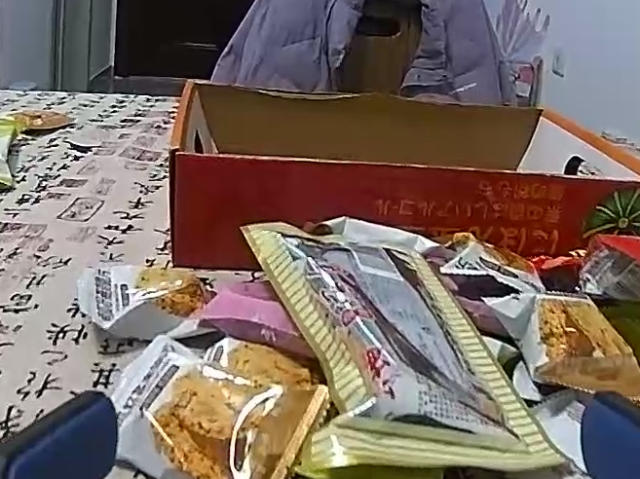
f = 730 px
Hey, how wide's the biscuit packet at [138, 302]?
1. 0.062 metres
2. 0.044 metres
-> 1
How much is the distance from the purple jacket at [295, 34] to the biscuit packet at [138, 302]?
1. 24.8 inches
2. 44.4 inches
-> 2
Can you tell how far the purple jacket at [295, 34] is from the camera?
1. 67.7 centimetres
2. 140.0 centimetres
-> 2
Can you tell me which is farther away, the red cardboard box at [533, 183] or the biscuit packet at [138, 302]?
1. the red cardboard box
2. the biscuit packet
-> 1
